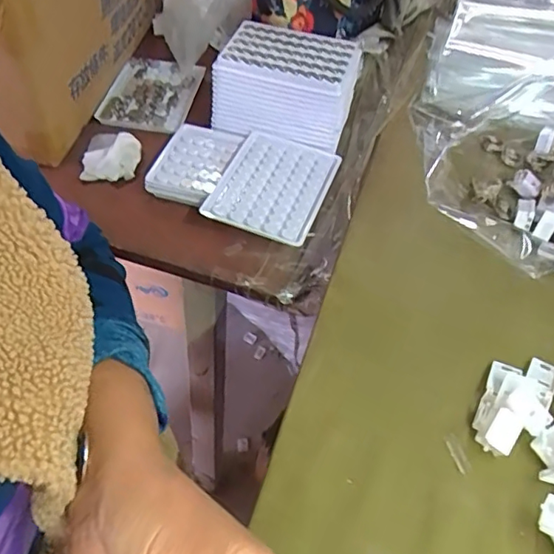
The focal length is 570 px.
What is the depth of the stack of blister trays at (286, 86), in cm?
56.6
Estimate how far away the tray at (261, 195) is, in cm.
52.6
